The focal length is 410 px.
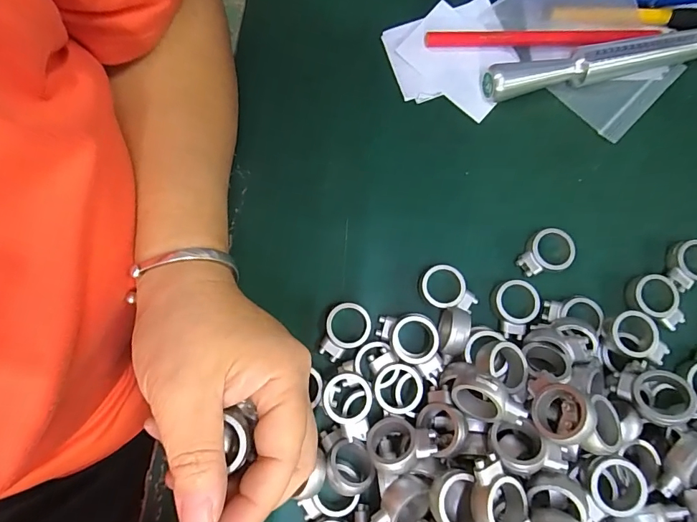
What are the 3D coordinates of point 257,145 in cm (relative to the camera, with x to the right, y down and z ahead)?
(-5.9, -7.4, 26.3)

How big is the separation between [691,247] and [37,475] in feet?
1.506

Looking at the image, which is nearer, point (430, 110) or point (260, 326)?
point (260, 326)

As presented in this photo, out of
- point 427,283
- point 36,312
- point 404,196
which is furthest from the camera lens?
point 404,196

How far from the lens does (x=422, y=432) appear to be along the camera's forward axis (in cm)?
20.6

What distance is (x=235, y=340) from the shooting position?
167 millimetres

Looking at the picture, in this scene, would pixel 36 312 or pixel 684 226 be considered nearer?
pixel 36 312

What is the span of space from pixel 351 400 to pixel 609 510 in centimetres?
12.9

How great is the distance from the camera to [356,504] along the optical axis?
21.2 cm

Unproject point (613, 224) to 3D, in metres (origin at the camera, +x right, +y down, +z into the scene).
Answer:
(0.166, -0.023, 0.256)

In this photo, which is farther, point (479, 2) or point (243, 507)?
point (479, 2)

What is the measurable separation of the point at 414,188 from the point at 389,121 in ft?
0.162

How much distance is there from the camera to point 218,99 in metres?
0.232

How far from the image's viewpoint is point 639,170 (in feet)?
0.865

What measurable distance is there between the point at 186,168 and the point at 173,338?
3.51 inches

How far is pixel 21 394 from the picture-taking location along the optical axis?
16.7cm

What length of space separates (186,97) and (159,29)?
1.31 inches

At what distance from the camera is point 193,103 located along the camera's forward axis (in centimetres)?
21.9

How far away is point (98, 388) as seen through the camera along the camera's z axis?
25.2cm

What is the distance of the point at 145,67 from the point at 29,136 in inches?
3.71

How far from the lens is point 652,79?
0.272 m

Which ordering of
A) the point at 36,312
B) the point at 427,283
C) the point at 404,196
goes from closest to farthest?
1. the point at 36,312
2. the point at 427,283
3. the point at 404,196

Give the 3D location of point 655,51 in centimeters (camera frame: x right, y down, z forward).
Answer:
(19.5, -13.3, 26.0)
